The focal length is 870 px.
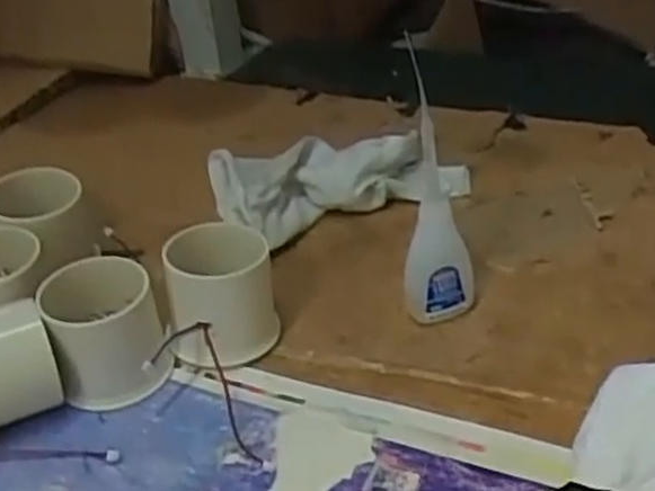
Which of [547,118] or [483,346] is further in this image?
[547,118]

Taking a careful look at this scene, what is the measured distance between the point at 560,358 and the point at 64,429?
229 mm

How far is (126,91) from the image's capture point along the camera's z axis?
0.706 metres

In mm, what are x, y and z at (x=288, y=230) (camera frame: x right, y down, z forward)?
(-23, -9, 504)

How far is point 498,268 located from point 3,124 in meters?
0.406

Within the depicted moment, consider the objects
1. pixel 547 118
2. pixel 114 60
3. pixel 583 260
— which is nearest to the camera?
pixel 583 260

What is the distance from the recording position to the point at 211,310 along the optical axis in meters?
0.418

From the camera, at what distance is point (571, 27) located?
47.53 inches

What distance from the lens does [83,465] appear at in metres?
0.371

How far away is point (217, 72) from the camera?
746 mm

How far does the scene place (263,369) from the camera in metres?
0.417

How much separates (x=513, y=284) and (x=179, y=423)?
18.6cm

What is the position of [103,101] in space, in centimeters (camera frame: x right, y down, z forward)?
(-17.7, -11.4, 68.5)

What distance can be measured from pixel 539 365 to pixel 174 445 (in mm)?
169

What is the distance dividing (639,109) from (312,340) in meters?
0.313

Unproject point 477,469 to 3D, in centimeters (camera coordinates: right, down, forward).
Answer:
(6.1, 9.1, 35.2)

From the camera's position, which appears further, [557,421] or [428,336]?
[428,336]

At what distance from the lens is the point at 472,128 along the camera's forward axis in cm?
60.1

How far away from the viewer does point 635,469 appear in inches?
10.80

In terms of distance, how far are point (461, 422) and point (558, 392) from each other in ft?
0.154

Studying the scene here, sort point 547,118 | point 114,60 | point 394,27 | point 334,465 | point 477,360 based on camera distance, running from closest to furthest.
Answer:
point 334,465, point 477,360, point 547,118, point 114,60, point 394,27

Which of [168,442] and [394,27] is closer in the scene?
[168,442]

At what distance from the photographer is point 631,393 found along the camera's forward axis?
299 mm
